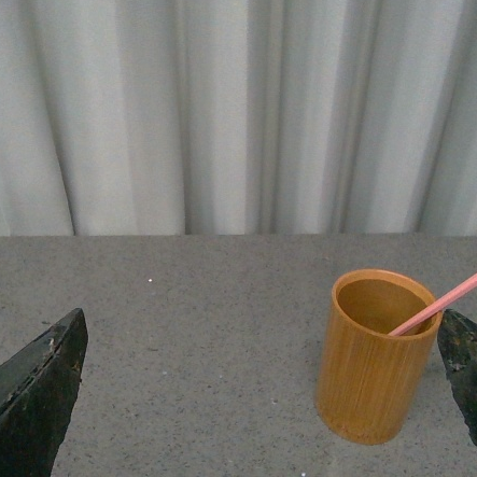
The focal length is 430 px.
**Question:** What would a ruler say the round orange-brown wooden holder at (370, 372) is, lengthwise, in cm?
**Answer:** 14.8

